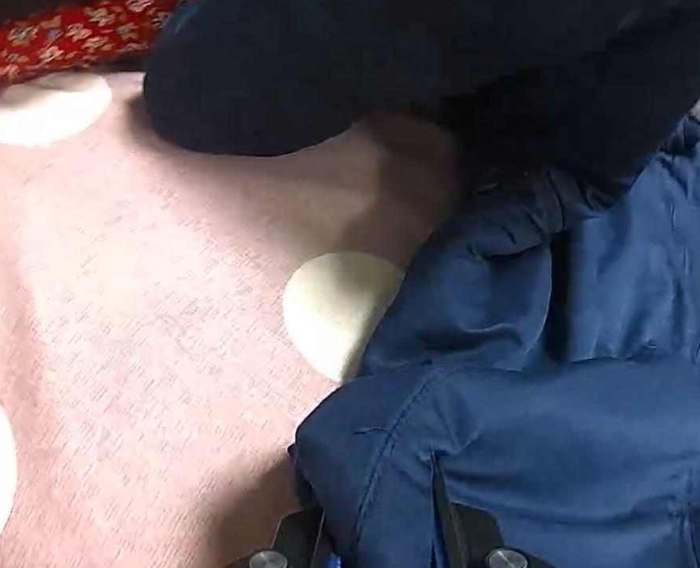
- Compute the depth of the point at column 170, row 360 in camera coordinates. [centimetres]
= 16.5
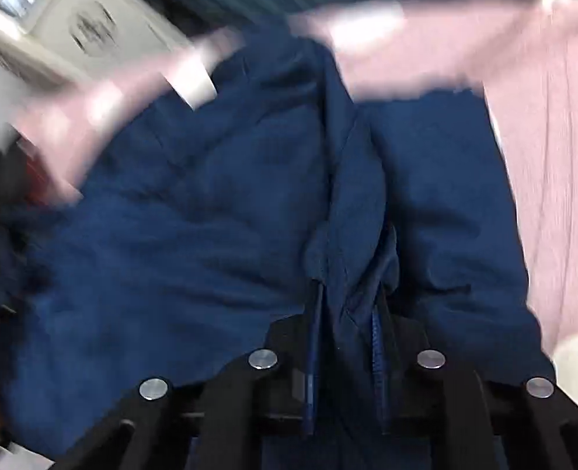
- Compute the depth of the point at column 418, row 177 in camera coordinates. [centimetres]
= 18.6
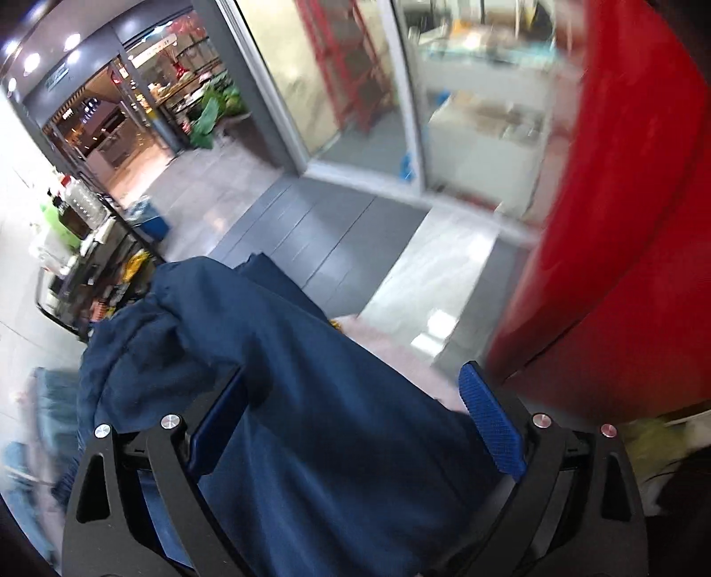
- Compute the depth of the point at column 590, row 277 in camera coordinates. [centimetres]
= 27.3
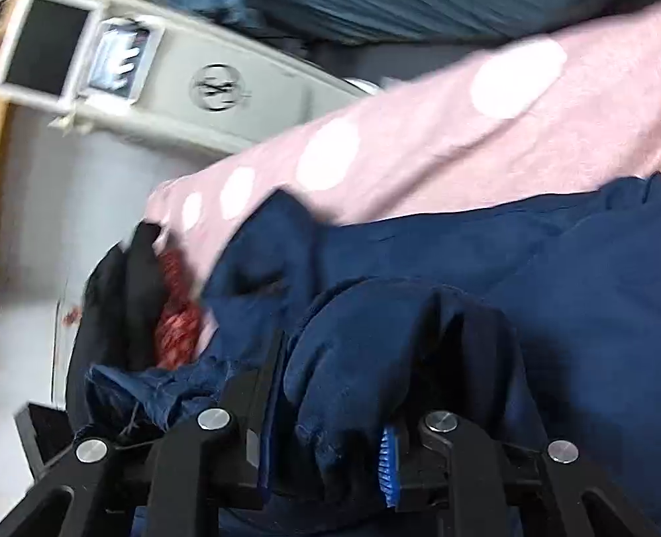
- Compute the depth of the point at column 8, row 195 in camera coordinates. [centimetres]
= 138.5
